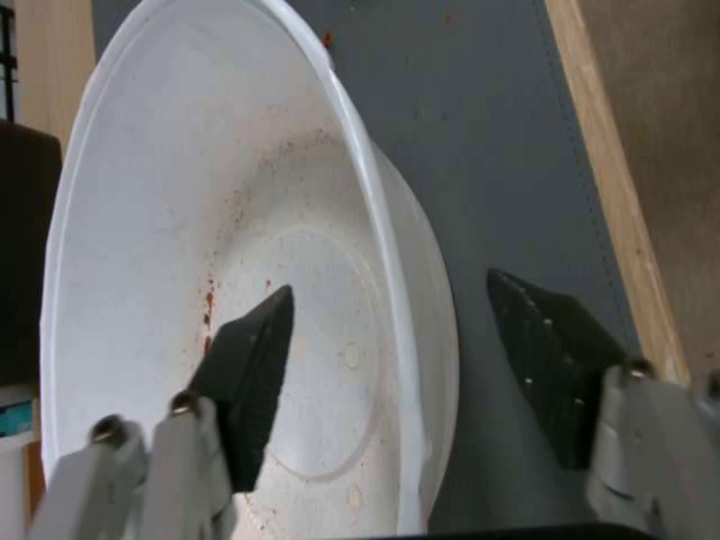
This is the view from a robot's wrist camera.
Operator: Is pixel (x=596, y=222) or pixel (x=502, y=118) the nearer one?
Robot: pixel (x=596, y=222)
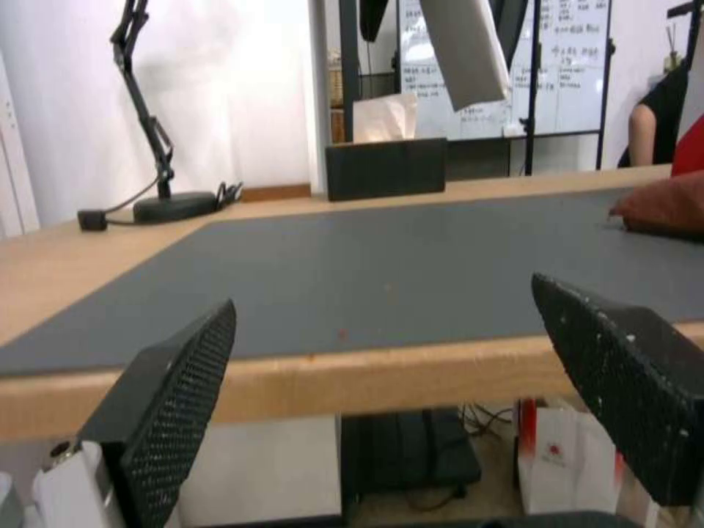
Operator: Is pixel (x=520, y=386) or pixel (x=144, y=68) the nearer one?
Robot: pixel (x=520, y=386)
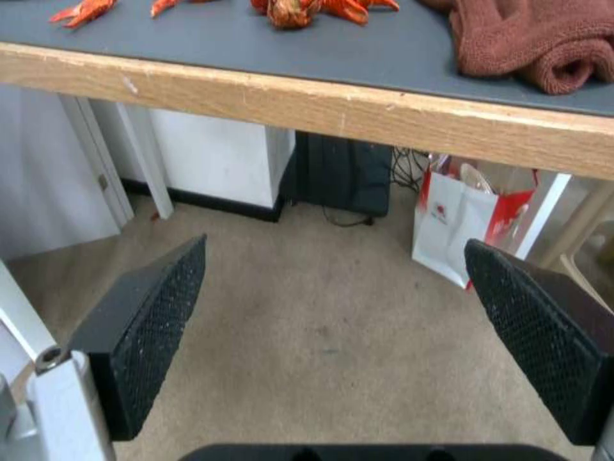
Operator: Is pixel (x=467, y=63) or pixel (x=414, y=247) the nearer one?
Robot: pixel (x=467, y=63)
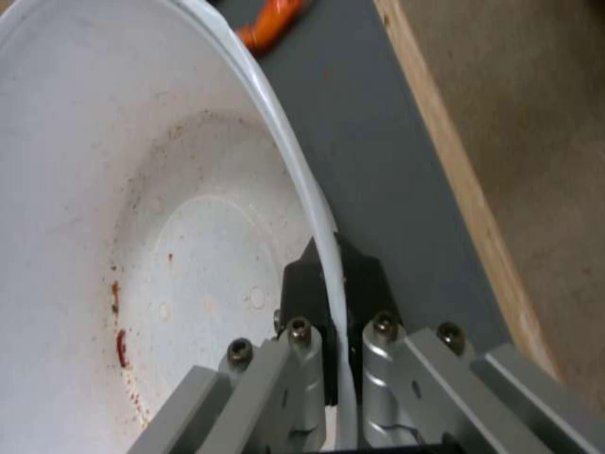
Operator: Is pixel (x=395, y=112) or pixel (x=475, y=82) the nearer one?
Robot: pixel (x=395, y=112)
